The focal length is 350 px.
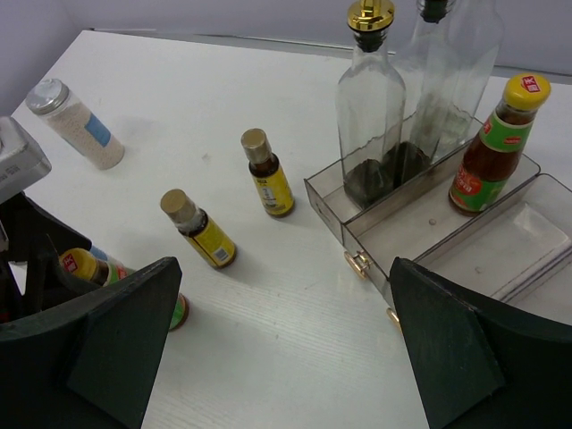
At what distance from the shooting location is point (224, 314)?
44.2 cm

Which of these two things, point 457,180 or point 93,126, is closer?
point 457,180

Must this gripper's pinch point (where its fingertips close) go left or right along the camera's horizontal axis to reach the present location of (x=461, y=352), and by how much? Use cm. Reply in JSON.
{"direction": "right", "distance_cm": 4.4}

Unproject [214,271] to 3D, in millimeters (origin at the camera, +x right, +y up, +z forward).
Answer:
(-92, -78, 473)

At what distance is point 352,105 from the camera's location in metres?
0.326

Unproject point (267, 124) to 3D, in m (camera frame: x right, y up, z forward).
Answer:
(-0.025, 0.145, 0.577)

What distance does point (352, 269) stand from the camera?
44.0 centimetres

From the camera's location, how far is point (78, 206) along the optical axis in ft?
1.872

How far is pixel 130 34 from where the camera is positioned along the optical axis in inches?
31.50

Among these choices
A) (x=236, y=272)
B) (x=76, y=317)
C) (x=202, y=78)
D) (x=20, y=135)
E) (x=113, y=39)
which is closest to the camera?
(x=76, y=317)

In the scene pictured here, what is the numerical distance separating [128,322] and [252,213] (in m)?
0.404

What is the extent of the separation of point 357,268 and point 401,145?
0.144 m

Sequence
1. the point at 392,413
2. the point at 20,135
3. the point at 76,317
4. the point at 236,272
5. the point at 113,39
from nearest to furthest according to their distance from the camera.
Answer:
1. the point at 76,317
2. the point at 20,135
3. the point at 392,413
4. the point at 236,272
5. the point at 113,39

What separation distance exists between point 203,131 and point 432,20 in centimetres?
40.6

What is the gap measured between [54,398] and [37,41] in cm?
94.7

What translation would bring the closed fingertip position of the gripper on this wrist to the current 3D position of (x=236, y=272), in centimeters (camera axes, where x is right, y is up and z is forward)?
(-6.1, -5.7, 31.7)

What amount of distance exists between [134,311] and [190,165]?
1.586ft

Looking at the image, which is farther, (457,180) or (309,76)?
(309,76)

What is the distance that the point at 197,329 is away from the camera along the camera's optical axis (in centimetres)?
43.9

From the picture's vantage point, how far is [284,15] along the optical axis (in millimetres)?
637

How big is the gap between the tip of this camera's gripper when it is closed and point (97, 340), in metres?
0.078

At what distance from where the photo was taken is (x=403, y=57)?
0.308m

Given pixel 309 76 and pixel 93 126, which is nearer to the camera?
pixel 93 126

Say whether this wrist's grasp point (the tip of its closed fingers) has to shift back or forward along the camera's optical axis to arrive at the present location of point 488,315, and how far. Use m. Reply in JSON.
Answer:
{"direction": "back", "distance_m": 0.068}

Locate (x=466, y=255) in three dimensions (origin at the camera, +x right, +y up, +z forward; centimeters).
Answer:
(22.2, -5.1, 42.2)

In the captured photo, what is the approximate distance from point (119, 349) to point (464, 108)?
41.1 centimetres

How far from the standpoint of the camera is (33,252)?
21.6cm
